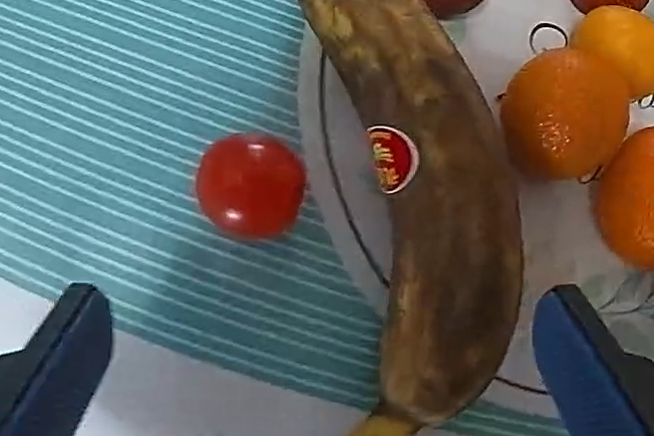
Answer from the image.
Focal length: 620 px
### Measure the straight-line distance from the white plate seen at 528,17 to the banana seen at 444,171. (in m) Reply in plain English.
I get 0.088 m.

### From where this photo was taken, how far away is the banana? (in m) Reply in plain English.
Approximately 0.148 m.

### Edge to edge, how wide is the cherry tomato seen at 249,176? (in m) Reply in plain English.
0.027 m

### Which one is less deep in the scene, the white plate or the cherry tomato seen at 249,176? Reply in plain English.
Closer: the cherry tomato

